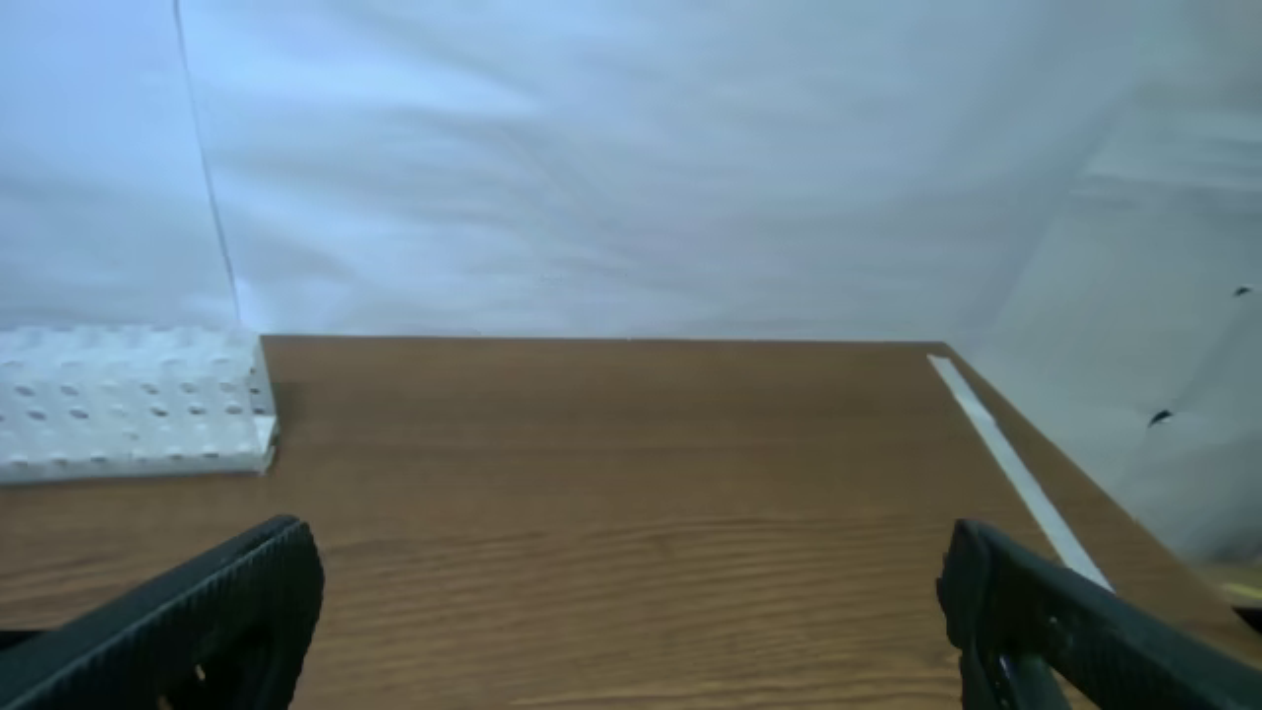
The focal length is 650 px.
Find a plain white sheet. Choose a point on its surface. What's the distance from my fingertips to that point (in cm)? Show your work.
Where the fingertips would meet: pixel (634, 552), depth: about 9.8 cm
Plain white sheet: pixel (681, 168), depth: about 59.5 cm
Ahead = object depth - fingertip depth = 59.5 - 9.8 = 49.7 cm
Right of the fingertips: about 4.6 cm
Down from the fingertips: about -20.7 cm
Total distance = sqrt(ahead^2 + right^2 + down^2) = sqrt(49.7^2 + 4.6^2 + (-20.7)^2) = 54.0 cm
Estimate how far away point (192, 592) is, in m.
0.073
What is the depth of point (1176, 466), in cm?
101.4
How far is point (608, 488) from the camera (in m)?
0.500
